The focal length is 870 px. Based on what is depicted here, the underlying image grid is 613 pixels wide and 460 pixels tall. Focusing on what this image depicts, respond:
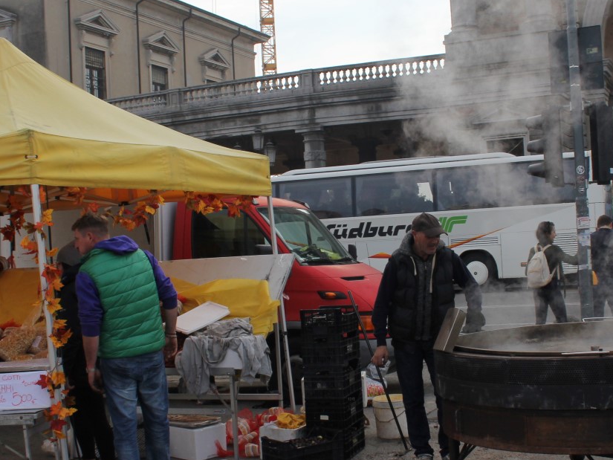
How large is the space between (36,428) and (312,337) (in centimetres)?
321

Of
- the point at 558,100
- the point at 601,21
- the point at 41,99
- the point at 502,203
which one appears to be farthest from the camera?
the point at 601,21

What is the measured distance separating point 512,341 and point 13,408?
11.2 feet

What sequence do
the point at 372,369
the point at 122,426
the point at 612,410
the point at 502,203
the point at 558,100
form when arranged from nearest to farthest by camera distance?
the point at 612,410 < the point at 122,426 < the point at 372,369 < the point at 558,100 < the point at 502,203

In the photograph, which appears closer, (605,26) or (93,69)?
(605,26)

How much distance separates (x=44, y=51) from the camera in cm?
3570

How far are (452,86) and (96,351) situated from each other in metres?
21.9

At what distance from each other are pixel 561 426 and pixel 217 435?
3207mm

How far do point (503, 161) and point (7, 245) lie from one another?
10499 millimetres

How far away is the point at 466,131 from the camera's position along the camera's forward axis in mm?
23446

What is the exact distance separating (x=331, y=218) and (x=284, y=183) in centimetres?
154

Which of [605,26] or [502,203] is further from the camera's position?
[605,26]

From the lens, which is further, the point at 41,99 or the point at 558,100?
the point at 558,100

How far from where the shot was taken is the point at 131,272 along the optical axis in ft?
18.0

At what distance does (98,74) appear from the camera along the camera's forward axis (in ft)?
125

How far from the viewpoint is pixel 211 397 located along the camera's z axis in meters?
7.69

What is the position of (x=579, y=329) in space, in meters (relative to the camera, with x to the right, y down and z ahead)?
(2.06, 0.75, 6.46)

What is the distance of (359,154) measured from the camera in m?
35.5

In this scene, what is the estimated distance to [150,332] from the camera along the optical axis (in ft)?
18.1

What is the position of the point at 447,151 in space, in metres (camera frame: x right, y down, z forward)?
(4.02, -2.23, 24.56)

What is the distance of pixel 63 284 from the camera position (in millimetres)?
6321

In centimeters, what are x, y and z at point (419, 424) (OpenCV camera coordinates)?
(78, 135, 595)

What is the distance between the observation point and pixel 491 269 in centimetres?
1949
